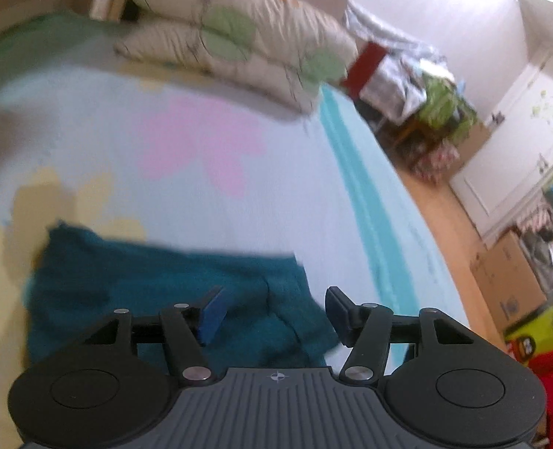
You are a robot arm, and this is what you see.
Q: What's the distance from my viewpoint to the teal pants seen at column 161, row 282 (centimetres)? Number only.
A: 26.3
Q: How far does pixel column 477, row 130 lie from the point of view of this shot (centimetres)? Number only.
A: 185.5
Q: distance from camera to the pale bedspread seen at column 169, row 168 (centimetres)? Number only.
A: 38.7
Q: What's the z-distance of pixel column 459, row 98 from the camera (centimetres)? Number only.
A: 138.3
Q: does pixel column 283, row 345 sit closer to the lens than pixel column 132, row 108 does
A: Yes
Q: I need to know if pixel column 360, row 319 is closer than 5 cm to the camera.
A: No
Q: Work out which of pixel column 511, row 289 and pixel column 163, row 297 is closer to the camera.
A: pixel column 163, row 297
